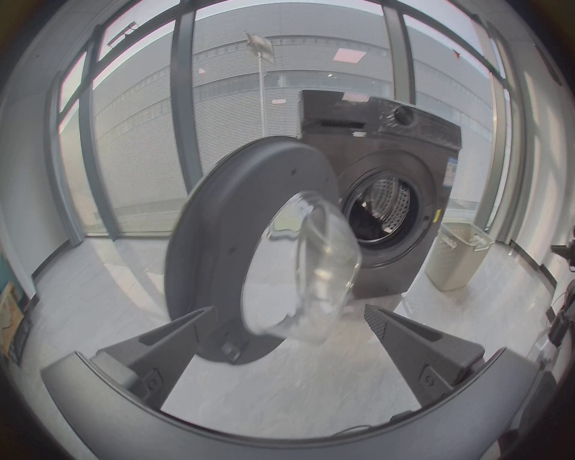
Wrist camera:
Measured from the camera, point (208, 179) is 0.133 meters away.
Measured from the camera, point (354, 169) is 0.409 meters away.
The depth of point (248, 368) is 0.456 meters.
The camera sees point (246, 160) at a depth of 0.148 meters.
